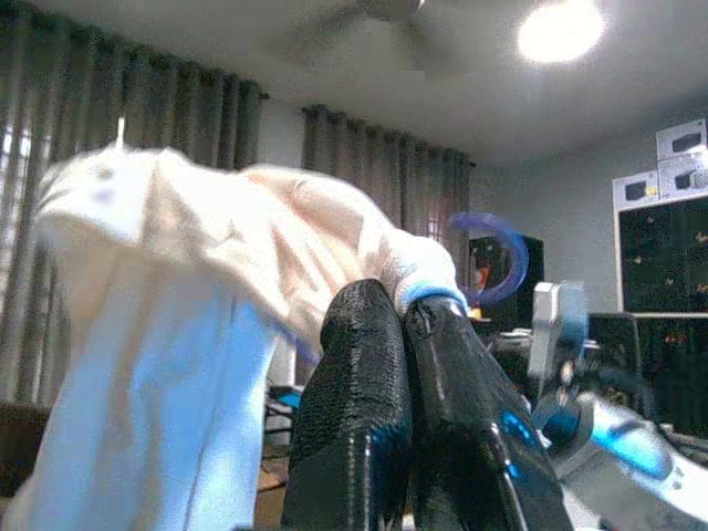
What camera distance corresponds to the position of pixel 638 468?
28.2 cm

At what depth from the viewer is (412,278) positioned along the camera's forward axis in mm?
89

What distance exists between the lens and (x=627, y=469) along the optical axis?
0.926 feet

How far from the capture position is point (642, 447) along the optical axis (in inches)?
11.31

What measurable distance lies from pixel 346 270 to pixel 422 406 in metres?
0.060

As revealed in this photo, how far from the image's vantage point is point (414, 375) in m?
0.066

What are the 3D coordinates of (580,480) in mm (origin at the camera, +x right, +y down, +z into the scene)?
(145, 140, 292)

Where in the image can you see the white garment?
(222, 277)

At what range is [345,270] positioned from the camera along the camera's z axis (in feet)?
0.386

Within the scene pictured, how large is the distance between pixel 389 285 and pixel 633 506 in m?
0.290

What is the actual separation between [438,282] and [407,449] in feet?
0.117

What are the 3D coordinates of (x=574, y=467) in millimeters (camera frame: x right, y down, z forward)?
(141, 131, 290)

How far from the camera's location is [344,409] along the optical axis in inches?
2.33

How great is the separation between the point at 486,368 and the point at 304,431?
27mm

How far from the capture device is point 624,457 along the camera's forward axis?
0.284 metres
